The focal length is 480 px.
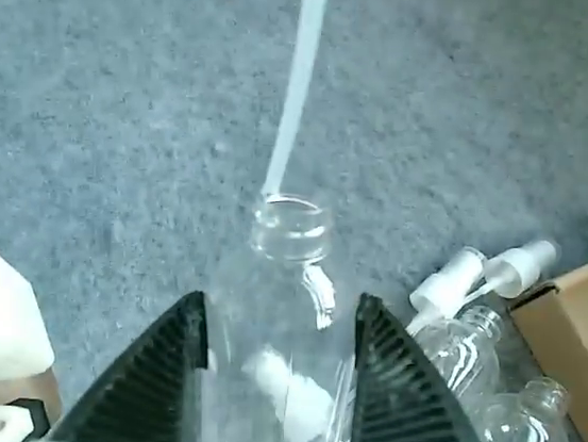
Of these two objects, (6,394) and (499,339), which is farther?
(499,339)

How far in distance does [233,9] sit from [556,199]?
24.5 centimetres

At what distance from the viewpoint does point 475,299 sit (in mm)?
256

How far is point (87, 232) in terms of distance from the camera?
0.247 meters

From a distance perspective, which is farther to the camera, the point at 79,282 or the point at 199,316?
the point at 79,282

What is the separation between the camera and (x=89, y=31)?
306mm

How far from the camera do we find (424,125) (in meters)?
0.306

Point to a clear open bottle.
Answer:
(282, 369)

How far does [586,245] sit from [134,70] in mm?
290

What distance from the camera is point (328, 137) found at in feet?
0.959

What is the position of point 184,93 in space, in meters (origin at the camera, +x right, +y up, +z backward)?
(-0.067, 0.078, -0.294)

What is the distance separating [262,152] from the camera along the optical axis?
0.925 feet

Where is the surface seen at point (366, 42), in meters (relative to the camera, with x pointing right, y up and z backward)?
(0.050, 0.124, -0.333)

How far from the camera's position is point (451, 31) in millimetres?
348

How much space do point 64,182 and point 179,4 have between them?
150 mm

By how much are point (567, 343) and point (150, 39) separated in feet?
0.956

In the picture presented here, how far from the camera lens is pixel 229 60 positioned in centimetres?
31.0

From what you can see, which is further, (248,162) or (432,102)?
(432,102)
